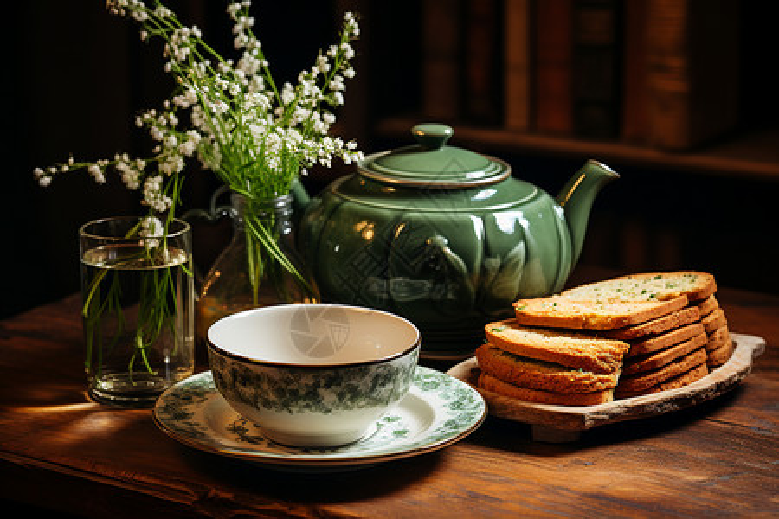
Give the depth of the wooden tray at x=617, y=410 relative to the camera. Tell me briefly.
From the viewpoint of this photo, the wooden tray at x=617, y=410 is 0.880m away.
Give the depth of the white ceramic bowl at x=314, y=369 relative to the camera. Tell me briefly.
From the viewpoint of this photo, the white ceramic bowl at x=314, y=369 is 0.817m away.
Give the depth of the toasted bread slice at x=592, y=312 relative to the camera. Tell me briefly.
From the viewpoint of this photo, the toasted bread slice at x=592, y=312 is 0.908m away.
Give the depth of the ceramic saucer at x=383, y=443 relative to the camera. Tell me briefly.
From the viewpoint of this photo, the ceramic saucer at x=383, y=443 is 0.852m away.
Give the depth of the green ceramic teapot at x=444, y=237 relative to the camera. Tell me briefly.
From the viewpoint of this photo, the green ceramic teapot at x=444, y=237 is 0.957m away.
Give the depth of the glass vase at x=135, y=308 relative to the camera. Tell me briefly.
From the viewpoint of this photo, the glass vase at x=135, y=308 is 0.933m away.
